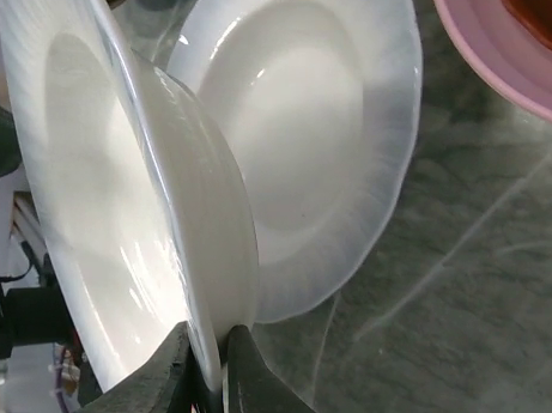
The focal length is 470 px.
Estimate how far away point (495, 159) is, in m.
0.173
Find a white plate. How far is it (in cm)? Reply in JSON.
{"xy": [305, 76], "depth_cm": 23.9}
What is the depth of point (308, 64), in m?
0.236
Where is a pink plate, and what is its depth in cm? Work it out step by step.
Location: (528, 74)
Edge pixels: (497, 92), (537, 40)
Apparent size = √((537 - 497)² + (92 - 40)²) = 66 px
Real size ≈ 2.1 cm
Distance from the camera = focal length × real size / apparent size = 470 × 2.1 / 66 = 15.0 cm
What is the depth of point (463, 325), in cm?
18.4
